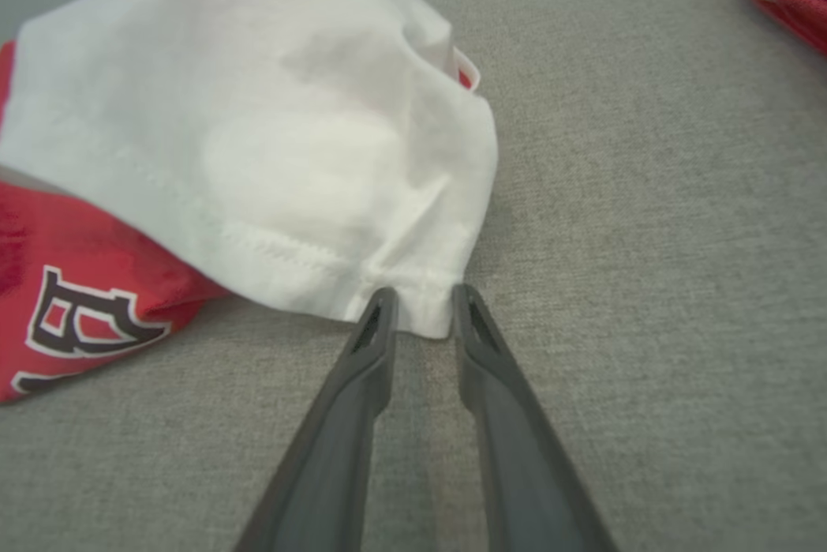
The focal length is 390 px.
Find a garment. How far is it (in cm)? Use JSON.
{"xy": [250, 114], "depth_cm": 10.4}
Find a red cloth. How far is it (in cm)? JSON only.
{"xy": [47, 290], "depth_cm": 13.4}
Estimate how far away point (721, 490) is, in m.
0.07
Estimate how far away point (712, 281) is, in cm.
9.6
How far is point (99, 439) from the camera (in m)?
0.12
